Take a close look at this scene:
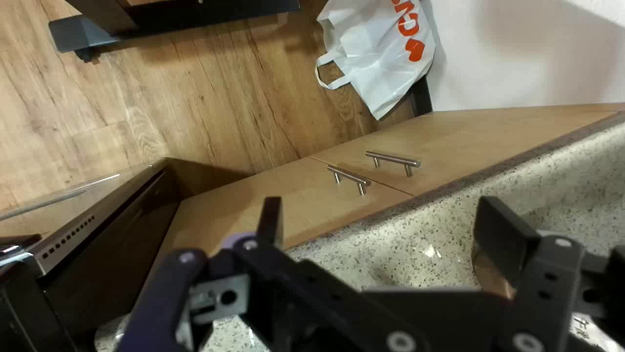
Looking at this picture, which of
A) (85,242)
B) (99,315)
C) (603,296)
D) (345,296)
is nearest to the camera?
(345,296)

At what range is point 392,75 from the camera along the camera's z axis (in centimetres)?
107.1

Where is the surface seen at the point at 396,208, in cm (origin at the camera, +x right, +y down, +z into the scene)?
(9.2, 3.5, 40.5)

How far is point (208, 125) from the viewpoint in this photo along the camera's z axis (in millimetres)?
1132

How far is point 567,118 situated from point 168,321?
0.78 m

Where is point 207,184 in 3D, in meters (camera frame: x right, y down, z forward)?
(-0.348, 0.025, 1.156)

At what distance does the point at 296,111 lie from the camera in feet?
3.92

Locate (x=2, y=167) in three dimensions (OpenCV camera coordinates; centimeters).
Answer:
(-87.9, -2.7, 100.8)

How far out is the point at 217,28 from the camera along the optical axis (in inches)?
42.91

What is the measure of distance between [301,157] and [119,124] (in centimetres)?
56.6

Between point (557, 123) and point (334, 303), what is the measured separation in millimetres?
721

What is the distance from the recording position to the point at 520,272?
0.13 metres

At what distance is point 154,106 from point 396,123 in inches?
32.00

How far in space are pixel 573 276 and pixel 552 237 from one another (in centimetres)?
3.2

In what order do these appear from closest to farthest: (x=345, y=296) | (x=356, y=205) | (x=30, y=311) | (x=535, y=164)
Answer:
(x=345, y=296) < (x=30, y=311) < (x=535, y=164) < (x=356, y=205)

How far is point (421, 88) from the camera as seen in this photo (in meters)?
1.23

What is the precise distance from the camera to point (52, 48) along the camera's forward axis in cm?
98.7

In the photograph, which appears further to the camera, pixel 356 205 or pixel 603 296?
pixel 356 205

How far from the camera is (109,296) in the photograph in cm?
38.9

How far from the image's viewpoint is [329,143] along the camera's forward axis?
4.076 ft

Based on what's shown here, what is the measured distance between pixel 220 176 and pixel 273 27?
0.51 metres

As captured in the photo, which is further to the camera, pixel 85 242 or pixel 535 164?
pixel 535 164

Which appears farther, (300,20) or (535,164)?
(300,20)
